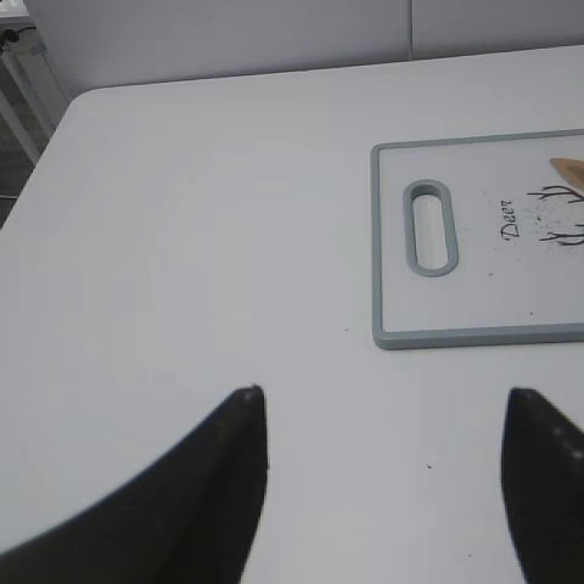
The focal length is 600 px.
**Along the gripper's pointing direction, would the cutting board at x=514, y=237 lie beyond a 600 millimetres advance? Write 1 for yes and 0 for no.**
0

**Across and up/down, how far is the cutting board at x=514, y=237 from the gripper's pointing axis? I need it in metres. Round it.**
0.11 metres to the right and 0.07 metres down.

